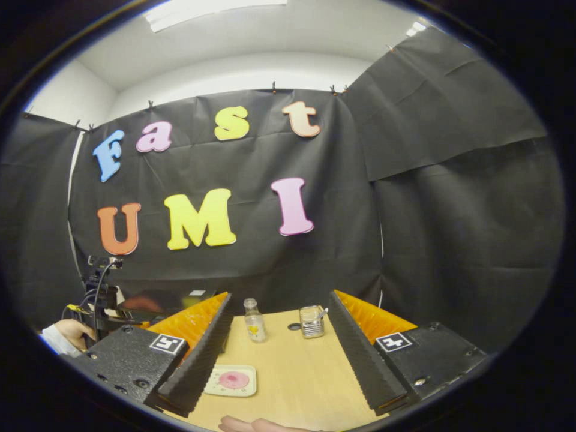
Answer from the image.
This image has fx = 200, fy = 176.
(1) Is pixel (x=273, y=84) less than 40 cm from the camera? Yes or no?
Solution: No.
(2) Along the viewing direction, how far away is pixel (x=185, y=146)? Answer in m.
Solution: 0.871 m.
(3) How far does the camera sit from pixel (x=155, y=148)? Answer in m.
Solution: 0.829 m.
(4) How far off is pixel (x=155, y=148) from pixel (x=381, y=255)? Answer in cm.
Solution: 140.0 cm.
